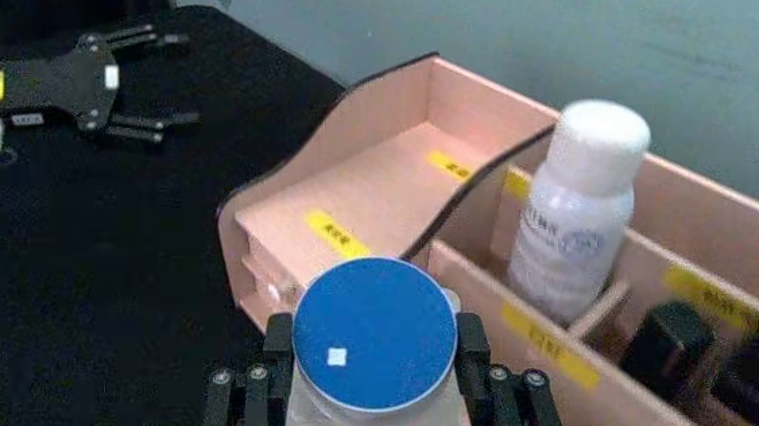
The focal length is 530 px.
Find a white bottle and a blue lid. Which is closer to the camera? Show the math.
White bottle: at (579, 208), depth ~ 21.8 cm
Blue lid: at (375, 333), depth ~ 14.8 cm
Comparison: 14.8 < 21.8
Closer: blue lid
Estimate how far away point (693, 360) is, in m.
0.215
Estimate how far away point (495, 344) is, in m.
0.266
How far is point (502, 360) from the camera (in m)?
0.268
